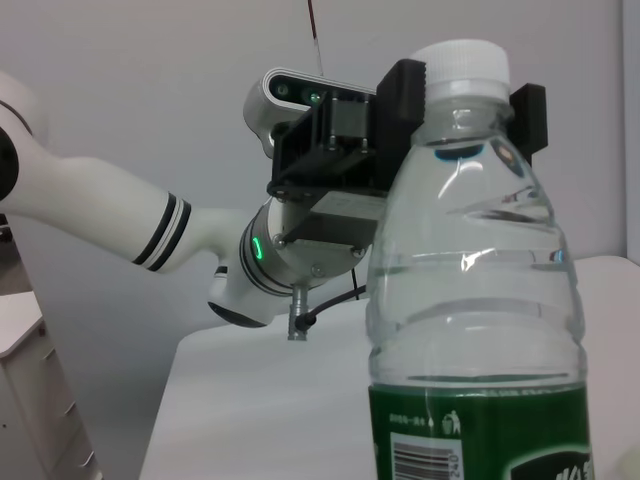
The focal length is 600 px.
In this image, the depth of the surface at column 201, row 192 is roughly 29 inches.
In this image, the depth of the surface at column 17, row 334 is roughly 56 inches.
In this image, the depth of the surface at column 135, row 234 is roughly 17 inches.
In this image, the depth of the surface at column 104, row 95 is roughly 27 inches.
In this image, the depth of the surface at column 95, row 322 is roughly 31 inches.
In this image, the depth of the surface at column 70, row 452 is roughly 62 inches.
